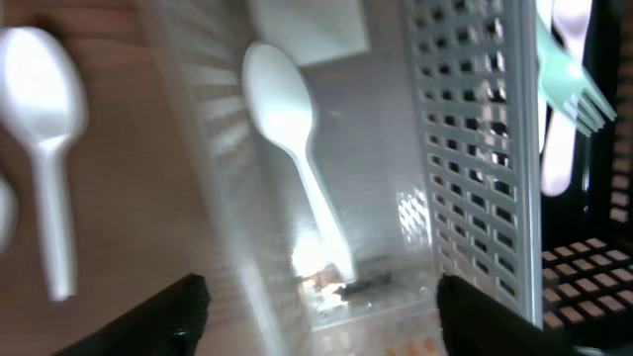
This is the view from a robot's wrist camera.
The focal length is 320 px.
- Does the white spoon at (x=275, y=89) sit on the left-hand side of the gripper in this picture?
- yes
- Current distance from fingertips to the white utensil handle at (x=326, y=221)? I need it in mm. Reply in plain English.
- Straight-line range from the fingertips to the white utensil handle at (x=326, y=221): 123 mm.
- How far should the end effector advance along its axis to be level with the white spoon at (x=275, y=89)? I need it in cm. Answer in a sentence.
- Along where the gripper points, the separation between its tips and the white spoon at (x=275, y=89) is 11.5 cm.
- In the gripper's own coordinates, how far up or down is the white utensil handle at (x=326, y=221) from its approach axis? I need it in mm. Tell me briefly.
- It's 49 mm down.
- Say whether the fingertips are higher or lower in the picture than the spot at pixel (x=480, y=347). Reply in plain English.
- In the picture, the fingertips appear higher than the spot at pixel (x=480, y=347).
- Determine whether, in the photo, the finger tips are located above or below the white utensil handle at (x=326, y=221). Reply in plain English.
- The finger tips appear below the white utensil handle at (x=326, y=221) in the photo.
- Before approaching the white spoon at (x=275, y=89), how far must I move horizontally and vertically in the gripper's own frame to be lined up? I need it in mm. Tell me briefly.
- Move 24 mm left and 37 mm up.
